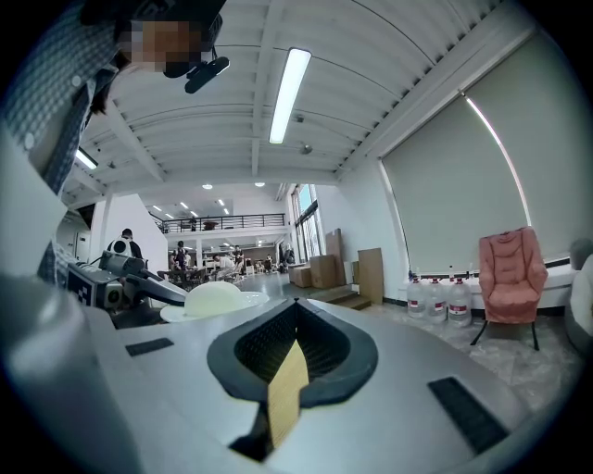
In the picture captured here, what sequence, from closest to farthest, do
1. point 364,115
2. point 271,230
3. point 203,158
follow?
point 364,115 → point 203,158 → point 271,230

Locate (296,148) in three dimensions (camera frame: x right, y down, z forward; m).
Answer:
(-0.040, -1.413, 2.145)

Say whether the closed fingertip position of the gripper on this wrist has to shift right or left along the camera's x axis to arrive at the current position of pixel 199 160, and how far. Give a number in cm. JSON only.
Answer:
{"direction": "left", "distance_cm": 166.6}

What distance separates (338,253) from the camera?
285.4 cm

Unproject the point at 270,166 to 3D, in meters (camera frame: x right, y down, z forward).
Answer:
(-0.543, -1.280, 2.514)

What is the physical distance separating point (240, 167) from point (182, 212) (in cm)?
416.4

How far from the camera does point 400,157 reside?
170.6cm

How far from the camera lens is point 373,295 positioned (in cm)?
210.6

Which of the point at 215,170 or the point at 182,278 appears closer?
the point at 215,170

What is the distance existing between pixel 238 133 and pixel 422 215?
2759mm

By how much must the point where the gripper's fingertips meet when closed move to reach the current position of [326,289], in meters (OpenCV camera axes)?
(0.566, 1.071, 2.541)

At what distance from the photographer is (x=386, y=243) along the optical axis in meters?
1.990

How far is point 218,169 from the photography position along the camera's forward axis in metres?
2.256

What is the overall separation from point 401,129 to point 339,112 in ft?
3.043

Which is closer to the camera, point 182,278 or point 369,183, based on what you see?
point 369,183

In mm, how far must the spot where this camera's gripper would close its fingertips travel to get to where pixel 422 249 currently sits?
2224

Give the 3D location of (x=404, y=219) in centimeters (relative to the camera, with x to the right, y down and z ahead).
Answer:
(158.2, -19.4, 180.3)

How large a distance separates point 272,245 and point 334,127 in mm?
4202

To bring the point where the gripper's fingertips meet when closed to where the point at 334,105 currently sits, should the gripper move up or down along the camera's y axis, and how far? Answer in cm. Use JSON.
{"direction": "up", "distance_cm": 166.1}

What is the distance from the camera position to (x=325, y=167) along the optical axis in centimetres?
278.2

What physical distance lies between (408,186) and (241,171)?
9.131 ft

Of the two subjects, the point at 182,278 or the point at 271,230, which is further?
the point at 271,230

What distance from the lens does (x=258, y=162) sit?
7.689 feet

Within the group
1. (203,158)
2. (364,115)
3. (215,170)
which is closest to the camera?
(364,115)

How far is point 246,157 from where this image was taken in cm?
215.8

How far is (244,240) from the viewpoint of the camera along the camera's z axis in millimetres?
4798

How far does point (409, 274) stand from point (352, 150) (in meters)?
2.304
